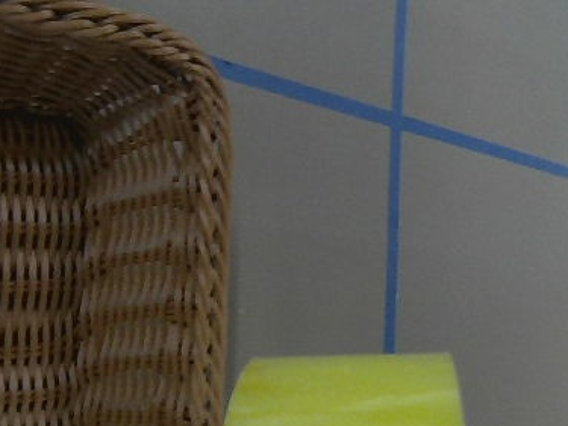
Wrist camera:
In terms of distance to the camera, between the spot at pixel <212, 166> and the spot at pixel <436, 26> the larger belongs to the spot at pixel <436, 26>.
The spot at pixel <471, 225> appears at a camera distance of 51 centimetres.
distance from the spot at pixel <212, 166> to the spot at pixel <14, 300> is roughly 10 centimetres
